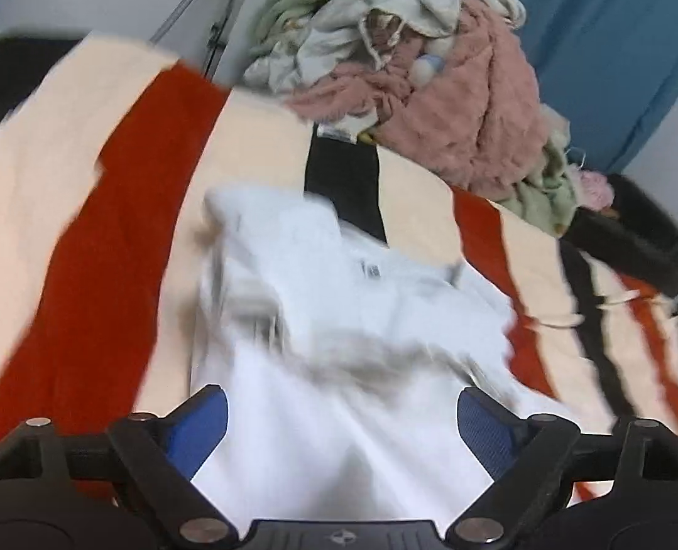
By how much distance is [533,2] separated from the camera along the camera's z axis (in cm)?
137.6

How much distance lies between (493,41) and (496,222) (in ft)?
2.117

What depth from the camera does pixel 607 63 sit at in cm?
152.3

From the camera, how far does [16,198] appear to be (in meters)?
0.250

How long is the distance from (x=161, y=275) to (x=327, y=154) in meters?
0.298

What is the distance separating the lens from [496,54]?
1.014m

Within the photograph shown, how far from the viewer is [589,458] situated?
0.272ft

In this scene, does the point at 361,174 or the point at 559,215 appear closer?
the point at 361,174

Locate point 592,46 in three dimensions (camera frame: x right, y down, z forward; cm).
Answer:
(98.5, -89.7, 147.7)

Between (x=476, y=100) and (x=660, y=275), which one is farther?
(x=660, y=275)

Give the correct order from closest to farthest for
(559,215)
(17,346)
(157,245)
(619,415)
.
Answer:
1. (17,346)
2. (157,245)
3. (619,415)
4. (559,215)

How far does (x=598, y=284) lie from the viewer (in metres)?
0.666

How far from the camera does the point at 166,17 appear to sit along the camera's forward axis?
4.275 feet

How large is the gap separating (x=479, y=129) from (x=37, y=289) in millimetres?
1101

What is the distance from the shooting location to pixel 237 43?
1328 mm

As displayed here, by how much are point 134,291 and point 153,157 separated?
15.2cm

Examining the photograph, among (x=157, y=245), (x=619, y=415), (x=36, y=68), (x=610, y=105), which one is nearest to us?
(x=157, y=245)

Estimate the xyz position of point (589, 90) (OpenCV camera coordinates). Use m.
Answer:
(1.012, -0.754, 1.603)

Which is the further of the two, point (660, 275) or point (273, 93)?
point (660, 275)

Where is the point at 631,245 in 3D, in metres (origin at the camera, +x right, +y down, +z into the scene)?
(0.877, -0.091, 1.213)

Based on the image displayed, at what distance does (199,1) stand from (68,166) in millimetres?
1183

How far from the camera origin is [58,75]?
14.25 inches
